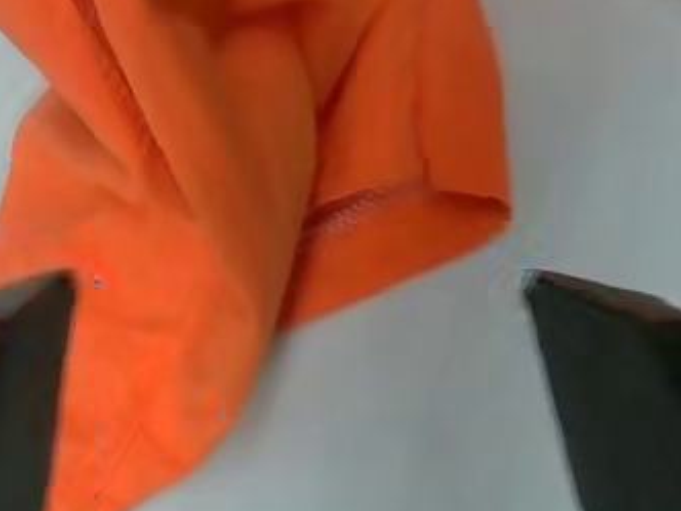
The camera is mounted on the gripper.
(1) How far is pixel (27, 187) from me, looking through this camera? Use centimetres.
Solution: 24.6 centimetres
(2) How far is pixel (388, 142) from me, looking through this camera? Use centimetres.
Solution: 22.3 centimetres
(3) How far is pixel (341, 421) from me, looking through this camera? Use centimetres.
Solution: 22.9 centimetres
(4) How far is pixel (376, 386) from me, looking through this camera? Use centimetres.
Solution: 22.9 centimetres
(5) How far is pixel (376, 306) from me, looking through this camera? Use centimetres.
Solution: 23.2 centimetres
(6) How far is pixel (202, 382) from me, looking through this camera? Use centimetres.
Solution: 23.0 centimetres
